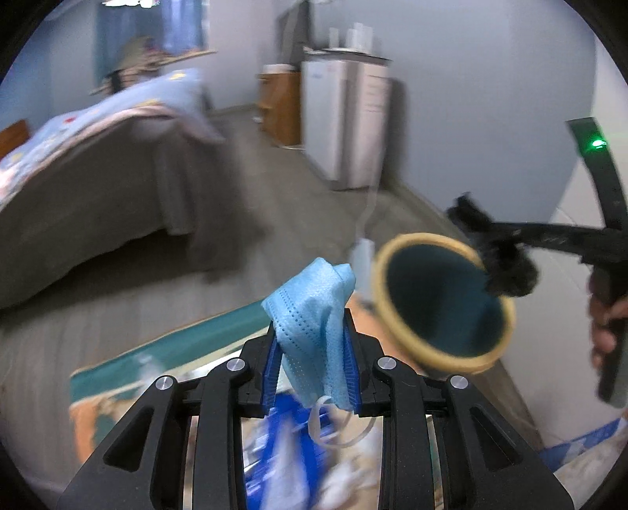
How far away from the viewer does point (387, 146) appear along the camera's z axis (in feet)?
3.177

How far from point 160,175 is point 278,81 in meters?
1.043

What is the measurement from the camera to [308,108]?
3.224 ft

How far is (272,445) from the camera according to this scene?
0.170 meters

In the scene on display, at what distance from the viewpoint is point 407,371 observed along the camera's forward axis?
70 millimetres

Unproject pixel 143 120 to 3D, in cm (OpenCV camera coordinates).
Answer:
(-43.1, -34.9, 41.7)

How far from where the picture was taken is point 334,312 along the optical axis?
0.109 meters

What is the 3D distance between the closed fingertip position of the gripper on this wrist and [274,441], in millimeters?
147

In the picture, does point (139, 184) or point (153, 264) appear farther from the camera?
point (153, 264)

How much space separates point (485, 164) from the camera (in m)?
0.552

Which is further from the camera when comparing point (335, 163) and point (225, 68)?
point (225, 68)

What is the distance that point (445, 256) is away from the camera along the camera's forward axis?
0.412 metres

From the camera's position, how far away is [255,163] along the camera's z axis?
1.237 metres

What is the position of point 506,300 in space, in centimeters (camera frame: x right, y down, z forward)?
(32.3, 7.0, 30.9)

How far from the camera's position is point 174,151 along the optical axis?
1.566ft

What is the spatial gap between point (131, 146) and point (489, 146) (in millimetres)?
975

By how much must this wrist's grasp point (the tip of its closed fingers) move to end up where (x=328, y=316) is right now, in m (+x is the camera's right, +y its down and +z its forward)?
(0.007, -0.008, -0.022)

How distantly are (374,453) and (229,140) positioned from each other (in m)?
1.901

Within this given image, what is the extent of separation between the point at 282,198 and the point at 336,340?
92.3 cm

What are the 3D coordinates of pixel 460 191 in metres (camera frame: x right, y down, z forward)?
(0.492, -0.228, 0.682)

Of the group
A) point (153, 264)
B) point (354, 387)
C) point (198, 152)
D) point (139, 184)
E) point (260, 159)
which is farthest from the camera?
point (260, 159)

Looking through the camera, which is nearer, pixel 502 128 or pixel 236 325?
pixel 236 325

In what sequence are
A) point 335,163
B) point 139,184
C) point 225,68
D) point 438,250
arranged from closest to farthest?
point 438,250
point 139,184
point 335,163
point 225,68

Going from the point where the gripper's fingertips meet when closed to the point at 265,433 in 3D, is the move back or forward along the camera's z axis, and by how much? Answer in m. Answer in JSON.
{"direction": "forward", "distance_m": 0.052}

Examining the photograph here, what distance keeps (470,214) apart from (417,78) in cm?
80.0

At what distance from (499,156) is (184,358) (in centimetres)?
84.9

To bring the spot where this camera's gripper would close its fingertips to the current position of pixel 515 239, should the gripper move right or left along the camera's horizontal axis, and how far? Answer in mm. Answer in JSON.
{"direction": "right", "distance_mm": 179}
